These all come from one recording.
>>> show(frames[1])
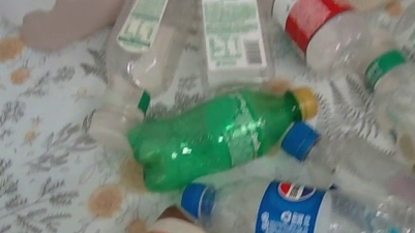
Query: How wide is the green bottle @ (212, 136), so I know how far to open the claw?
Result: Around 5.9 cm.
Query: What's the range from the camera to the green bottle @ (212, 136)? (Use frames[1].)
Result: Around 32.1 cm.
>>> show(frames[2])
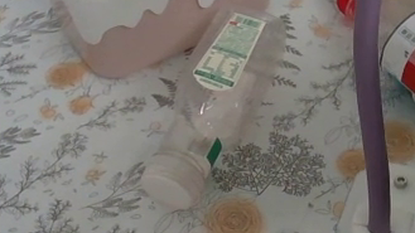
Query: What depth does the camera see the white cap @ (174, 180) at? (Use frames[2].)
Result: Around 32.4 cm.
